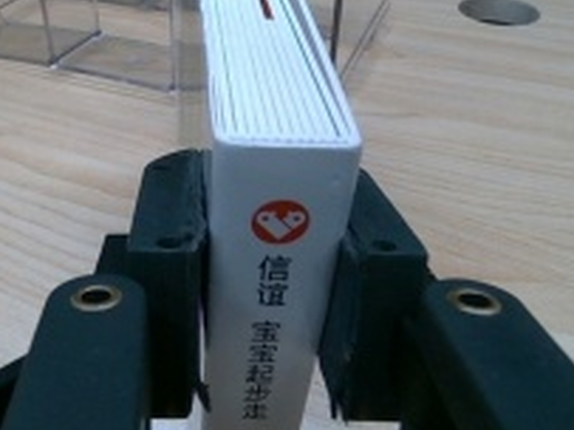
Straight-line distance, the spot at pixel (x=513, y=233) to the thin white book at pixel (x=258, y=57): 0.19 m.
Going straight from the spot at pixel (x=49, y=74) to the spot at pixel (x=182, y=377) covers 0.30 m.
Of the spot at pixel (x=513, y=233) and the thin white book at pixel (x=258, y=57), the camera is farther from the spot at pixel (x=513, y=233).
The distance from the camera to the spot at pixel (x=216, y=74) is 0.08 m.
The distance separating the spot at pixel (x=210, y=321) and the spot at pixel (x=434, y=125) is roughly 0.24 m.
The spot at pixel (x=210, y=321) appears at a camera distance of 0.08 m.
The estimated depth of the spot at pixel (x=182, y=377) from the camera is 0.08 m.
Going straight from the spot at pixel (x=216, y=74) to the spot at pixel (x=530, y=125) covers 0.26 m.
